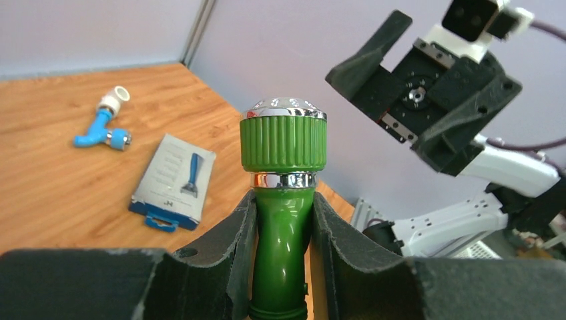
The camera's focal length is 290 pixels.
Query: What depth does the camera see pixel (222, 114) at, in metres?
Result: Maybe 0.829 m.
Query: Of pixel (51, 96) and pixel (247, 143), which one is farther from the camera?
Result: The farther one is pixel (51, 96).
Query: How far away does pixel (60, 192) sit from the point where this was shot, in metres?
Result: Somewhere near 0.432 m.
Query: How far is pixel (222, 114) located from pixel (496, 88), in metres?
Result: roughly 0.693 m
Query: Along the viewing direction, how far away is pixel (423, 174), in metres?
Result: I'd estimate 0.806 m.
